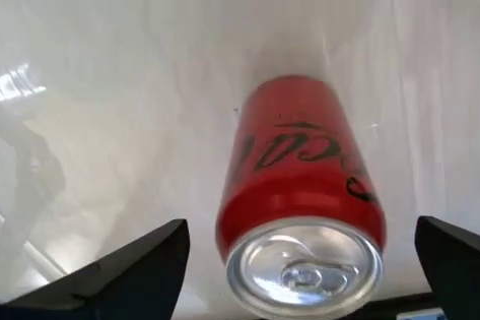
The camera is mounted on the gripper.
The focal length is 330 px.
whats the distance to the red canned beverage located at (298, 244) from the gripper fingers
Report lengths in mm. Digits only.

4

